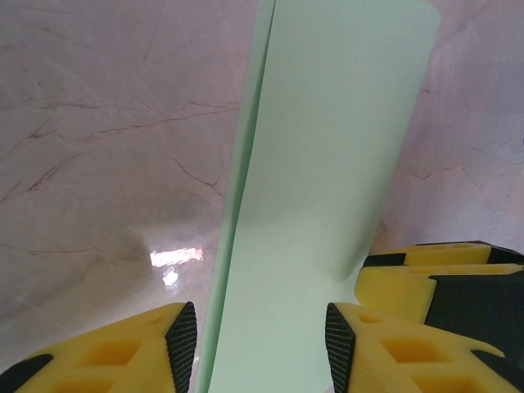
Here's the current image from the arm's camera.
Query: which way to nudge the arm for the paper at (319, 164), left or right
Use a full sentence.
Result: To line up with the paper at (319, 164), the gripper must shift right.
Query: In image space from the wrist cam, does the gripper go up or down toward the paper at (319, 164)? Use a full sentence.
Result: Seen from the hand camera, aiming at the paper at (319, 164) calls for a shift up.
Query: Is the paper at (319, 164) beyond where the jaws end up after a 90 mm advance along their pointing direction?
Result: No
